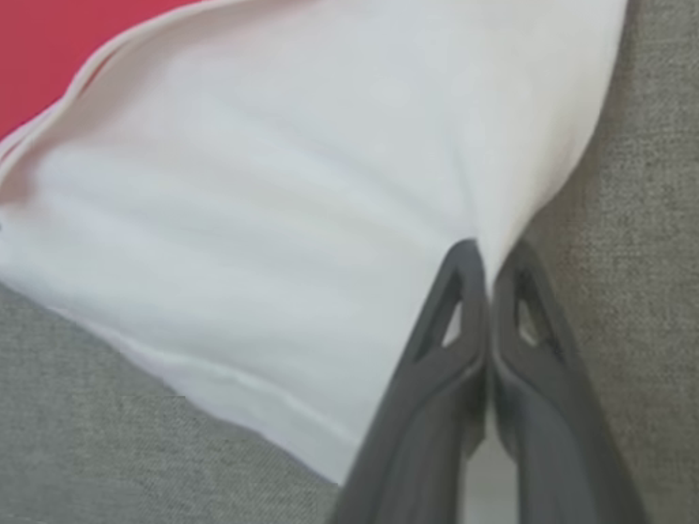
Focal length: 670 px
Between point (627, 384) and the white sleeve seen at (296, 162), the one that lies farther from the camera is the white sleeve seen at (296, 162).
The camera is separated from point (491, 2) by 0.116 meters.
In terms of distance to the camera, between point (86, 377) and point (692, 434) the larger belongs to point (86, 377).
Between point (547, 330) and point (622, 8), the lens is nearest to point (547, 330).
